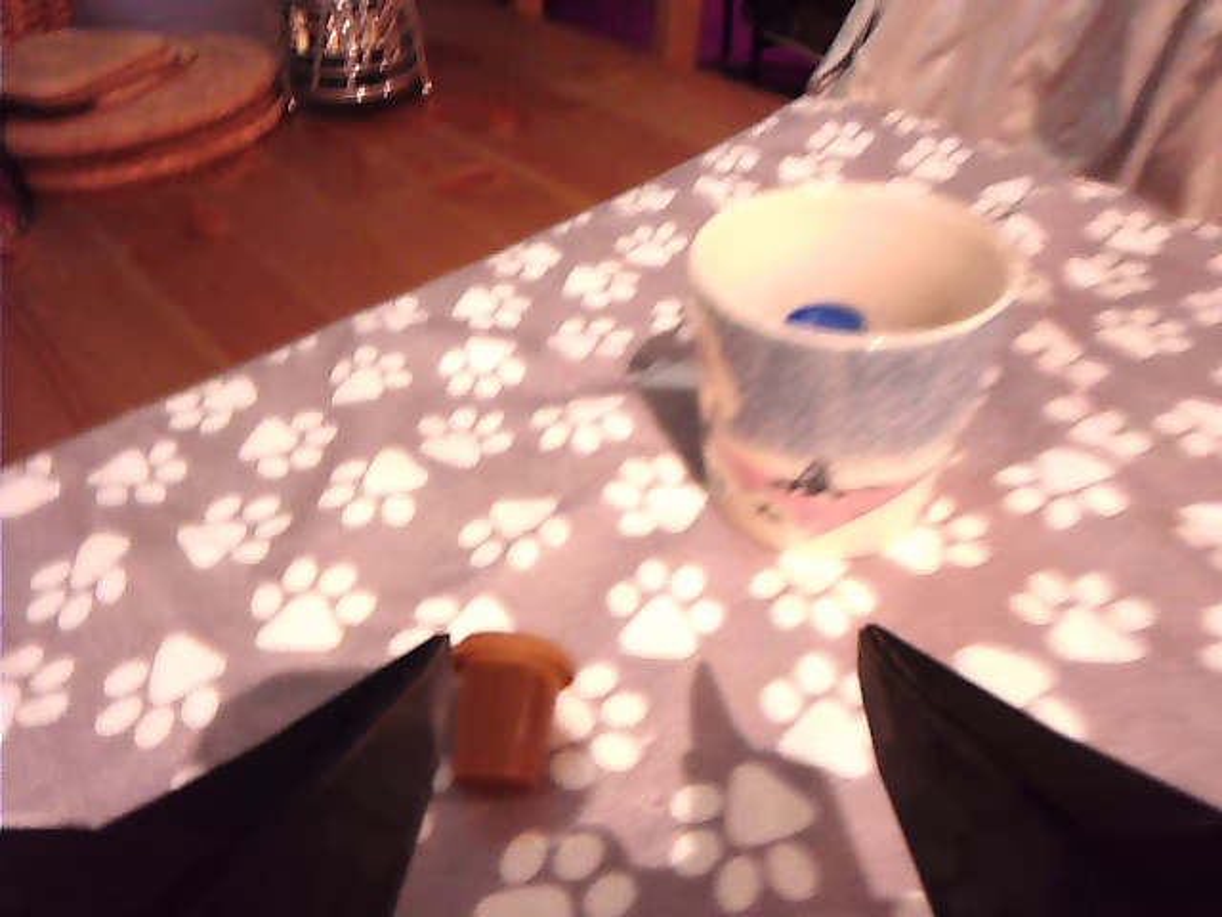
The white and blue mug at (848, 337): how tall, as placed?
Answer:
7.6 centimetres
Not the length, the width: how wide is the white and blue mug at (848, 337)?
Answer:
7.0 centimetres
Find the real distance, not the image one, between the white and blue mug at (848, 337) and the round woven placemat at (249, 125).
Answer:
43.6 centimetres
